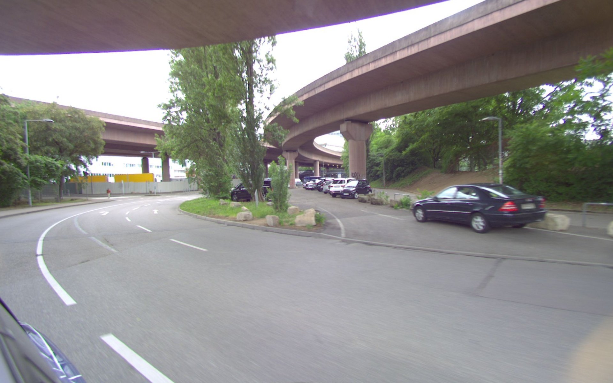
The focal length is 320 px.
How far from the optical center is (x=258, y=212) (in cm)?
1777

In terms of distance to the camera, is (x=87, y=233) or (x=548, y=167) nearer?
(x=87, y=233)

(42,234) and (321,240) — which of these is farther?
(42,234)

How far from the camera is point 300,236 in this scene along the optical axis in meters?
10.9

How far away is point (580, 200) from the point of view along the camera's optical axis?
13.9 m

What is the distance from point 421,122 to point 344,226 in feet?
116

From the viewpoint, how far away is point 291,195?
1794cm

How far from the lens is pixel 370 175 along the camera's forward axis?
51.4 m

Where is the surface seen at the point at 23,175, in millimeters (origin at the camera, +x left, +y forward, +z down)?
(25355, 29051, -1317)

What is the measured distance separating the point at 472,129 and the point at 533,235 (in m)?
21.8

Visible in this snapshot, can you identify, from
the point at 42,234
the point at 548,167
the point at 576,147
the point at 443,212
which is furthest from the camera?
the point at 548,167

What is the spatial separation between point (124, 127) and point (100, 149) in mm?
20254

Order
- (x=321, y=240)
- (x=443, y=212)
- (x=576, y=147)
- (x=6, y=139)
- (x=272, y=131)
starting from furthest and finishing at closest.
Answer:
(x=6, y=139) → (x=272, y=131) → (x=576, y=147) → (x=443, y=212) → (x=321, y=240)

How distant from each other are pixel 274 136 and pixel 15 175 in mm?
24538

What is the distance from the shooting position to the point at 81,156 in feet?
142

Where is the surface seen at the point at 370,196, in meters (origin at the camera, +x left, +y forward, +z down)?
(-5.35, 24.73, 0.44)

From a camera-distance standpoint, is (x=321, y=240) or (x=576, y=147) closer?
(x=321, y=240)

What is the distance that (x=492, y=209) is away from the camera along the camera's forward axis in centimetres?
912

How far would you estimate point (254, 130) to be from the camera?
69.5ft

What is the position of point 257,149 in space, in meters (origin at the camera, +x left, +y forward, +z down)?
(2.92, 21.21, -2.62)

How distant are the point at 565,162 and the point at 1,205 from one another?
144 feet

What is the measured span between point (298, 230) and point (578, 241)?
25.4ft

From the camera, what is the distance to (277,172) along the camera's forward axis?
714 inches
